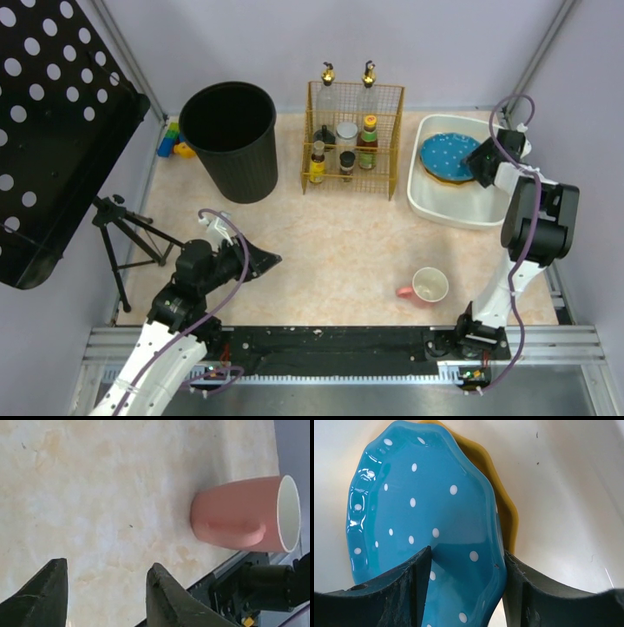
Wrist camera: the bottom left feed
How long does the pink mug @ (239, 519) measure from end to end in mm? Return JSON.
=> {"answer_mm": 122}
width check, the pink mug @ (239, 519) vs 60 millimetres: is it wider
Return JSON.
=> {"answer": true}
